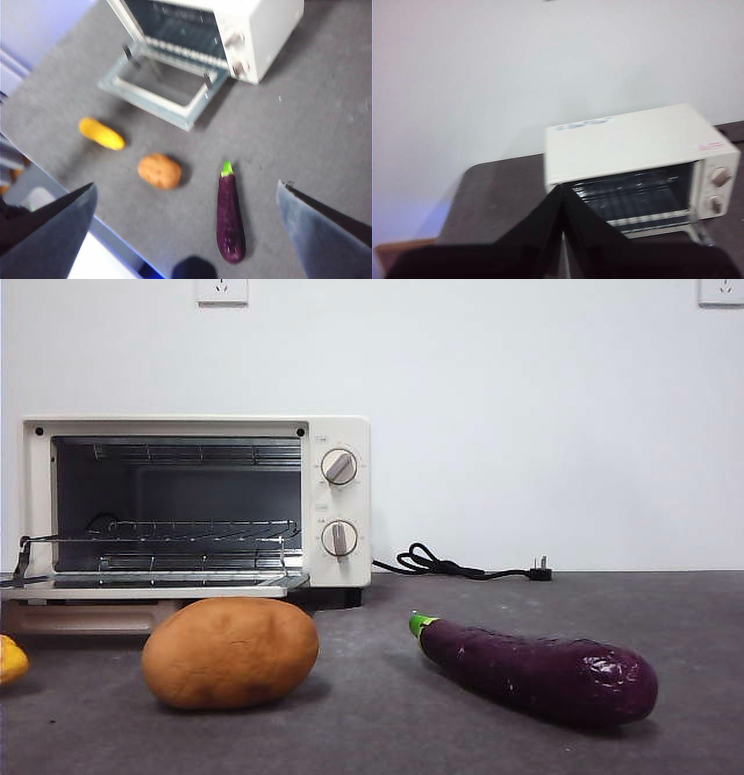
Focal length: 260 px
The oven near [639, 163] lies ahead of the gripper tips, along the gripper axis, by 34.2 cm.
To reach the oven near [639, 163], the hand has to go right.
